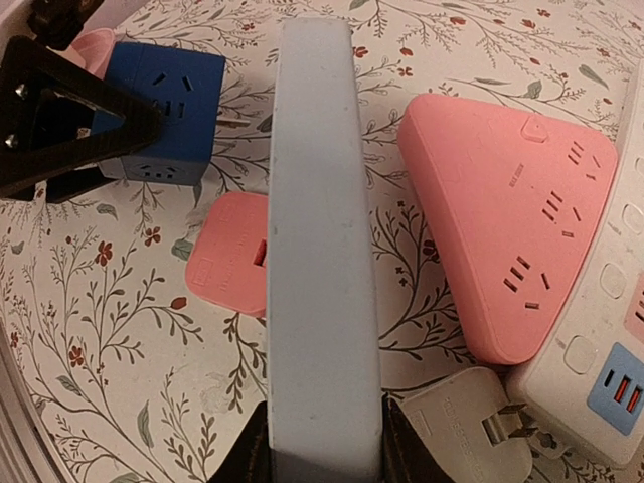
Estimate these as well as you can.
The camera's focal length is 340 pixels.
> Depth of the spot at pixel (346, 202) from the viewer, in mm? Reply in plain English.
The range from the camera to the spot at pixel (346, 202) is 87 millimetres.
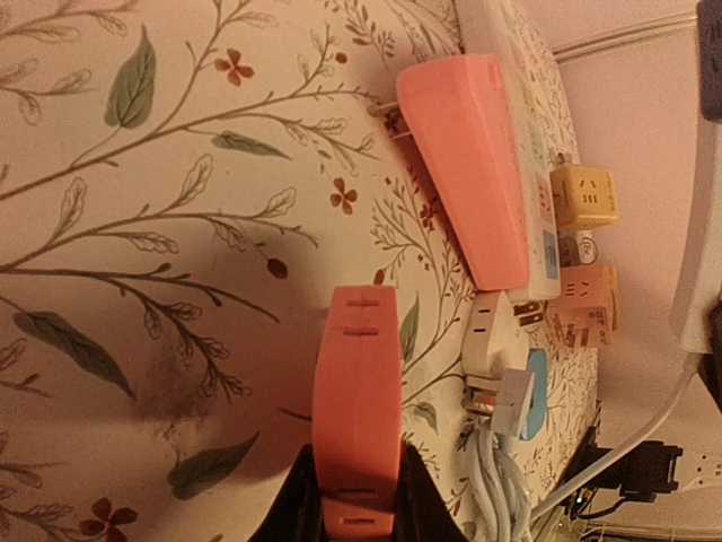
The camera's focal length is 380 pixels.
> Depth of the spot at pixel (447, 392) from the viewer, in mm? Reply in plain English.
The range from the camera to the spot at pixel (447, 392) is 186 millimetres.
